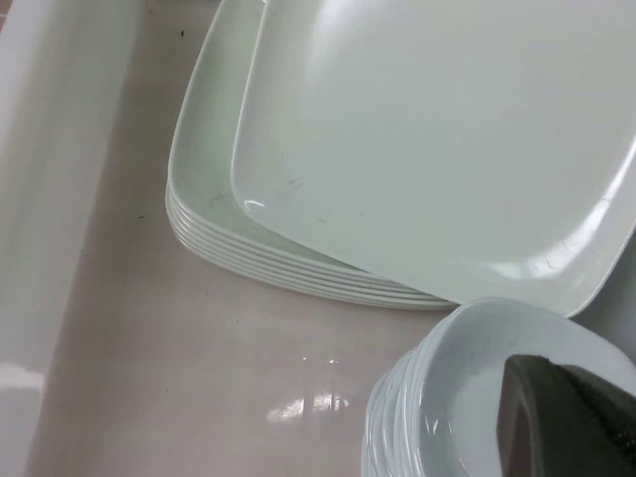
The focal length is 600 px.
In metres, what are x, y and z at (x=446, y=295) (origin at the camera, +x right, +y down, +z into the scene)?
(0.081, 0.036, 0.376)

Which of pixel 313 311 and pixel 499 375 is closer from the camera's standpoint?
pixel 499 375

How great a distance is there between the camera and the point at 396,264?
381 millimetres

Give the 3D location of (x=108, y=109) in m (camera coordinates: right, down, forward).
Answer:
(-0.152, -0.094, 0.441)

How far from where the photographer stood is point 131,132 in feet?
1.500

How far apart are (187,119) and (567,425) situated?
1.126 ft

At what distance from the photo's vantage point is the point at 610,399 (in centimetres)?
8.4

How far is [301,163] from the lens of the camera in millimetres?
382

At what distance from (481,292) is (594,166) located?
102mm

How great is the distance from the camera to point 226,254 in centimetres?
38.0

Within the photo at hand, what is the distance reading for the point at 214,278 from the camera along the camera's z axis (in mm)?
417

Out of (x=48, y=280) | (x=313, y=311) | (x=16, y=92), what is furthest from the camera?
(x=313, y=311)

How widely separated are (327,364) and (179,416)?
101 mm

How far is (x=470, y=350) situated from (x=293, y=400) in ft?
0.416

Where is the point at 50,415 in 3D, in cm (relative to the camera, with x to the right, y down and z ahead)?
(-15.9, 10.5, 35.8)

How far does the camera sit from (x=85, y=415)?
361 millimetres

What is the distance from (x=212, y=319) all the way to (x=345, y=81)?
0.178 metres

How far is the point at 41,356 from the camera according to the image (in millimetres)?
362

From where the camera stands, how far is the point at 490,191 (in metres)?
0.376

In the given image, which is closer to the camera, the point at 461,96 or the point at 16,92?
the point at 16,92

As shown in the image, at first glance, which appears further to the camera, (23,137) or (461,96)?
(461,96)

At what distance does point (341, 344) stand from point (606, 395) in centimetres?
33.3

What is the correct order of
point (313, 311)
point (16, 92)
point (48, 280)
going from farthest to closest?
point (313, 311) > point (48, 280) > point (16, 92)
